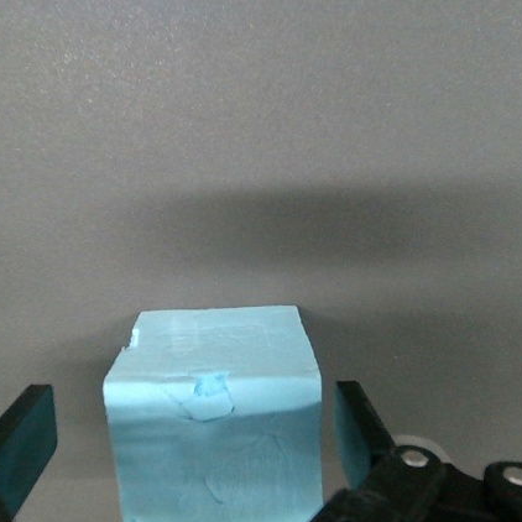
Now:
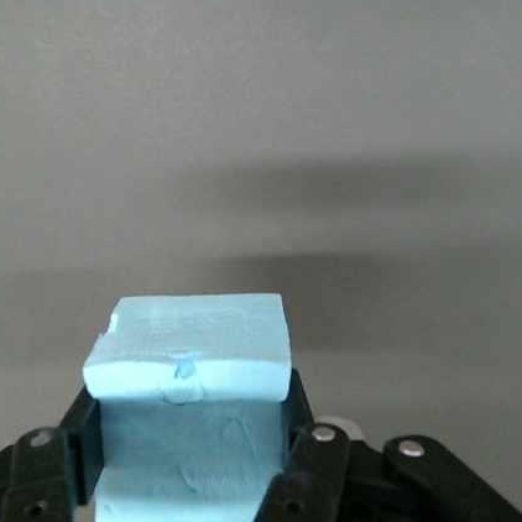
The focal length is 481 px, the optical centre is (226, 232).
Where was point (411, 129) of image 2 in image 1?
out of view
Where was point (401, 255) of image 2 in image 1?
[515, 285]
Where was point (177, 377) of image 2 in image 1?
moved
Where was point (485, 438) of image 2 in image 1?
out of view
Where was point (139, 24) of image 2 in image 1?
out of view
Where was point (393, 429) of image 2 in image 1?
out of view
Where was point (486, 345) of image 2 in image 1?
out of view
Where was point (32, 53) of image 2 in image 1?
out of view
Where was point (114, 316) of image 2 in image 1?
moved
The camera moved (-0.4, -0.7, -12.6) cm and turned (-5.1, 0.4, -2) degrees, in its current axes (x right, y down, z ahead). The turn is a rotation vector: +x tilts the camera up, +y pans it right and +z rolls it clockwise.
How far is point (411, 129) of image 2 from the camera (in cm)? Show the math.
Match in image 1: out of view, so can't triangulate
Depth ≈ 29.1 cm
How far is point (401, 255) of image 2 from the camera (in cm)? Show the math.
Match in image 1: (515, 285)
Lens distortion: small
With the camera's turn undone = (515, 285) rotated by (5.1, -0.4, 2) degrees = (507, 252)
Shift in x = 507 - 401 = 106 px
Pixels from centre = 507 - 226 = 281 px
Depth = (focal length × move right - pixels from centre × move ahead) / shift = (481 × (-0.4) - 281 × (-12.6)) / 106 = (-192.4 - (-3540.6)) / 106 = 3348.2 / 106 = 31.6 cm
